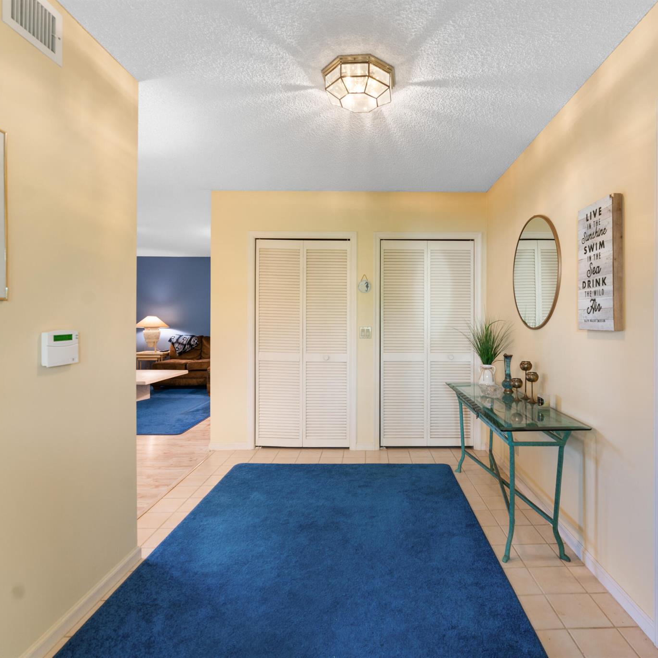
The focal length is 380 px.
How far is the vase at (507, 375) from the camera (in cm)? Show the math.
Endpoints: (507, 353), (506, 392)
True size ≈ 28.4 cm
Size in the image = √((507 − 506)² + (392 − 353)²) = 39 px
Depth = focal length × true size / size in the image = 380 × 28.4 / 39 = 276.7 cm
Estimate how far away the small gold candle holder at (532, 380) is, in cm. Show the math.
Endpoints: (531, 371), (531, 403)
True size ≈ 21.0 cm
Size in the image = 403 − 371 = 32 px
Depth = focal length × true size / size in the image = 380 × 21.0 / 32 = 249.4 cm
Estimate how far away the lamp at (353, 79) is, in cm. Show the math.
Endpoints: (324, 83), (393, 83)
True size ≈ 35.1 cm
Size in the image = 393 − 324 = 69 px
Depth = focal length × true size / size in the image = 380 × 35.1 / 69 = 193.3 cm
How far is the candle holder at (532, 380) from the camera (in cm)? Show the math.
Endpoints: (532, 371), (530, 402)
True size ≈ 20.9 cm
Size in the image = √((532 − 530)² + (402 − 371)²) = 31 px
Depth = focal length × true size / size in the image = 380 × 20.9 / 31 = 256.2 cm
